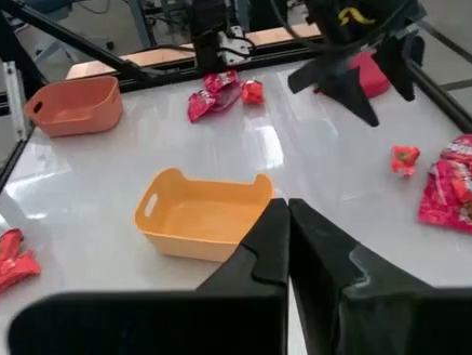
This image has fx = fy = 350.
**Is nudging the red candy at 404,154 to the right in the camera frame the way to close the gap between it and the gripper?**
no

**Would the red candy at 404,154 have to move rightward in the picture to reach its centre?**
no

